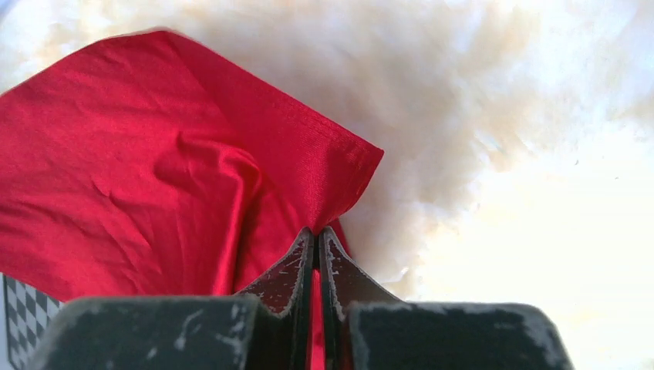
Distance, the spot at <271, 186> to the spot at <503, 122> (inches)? ~6.1 inches
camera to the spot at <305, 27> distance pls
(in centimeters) ~23.3 centimeters
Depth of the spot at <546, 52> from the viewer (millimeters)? ~168 millimeters
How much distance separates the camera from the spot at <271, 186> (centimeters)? ~24.2 centimeters
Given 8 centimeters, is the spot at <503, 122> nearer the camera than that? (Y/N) N
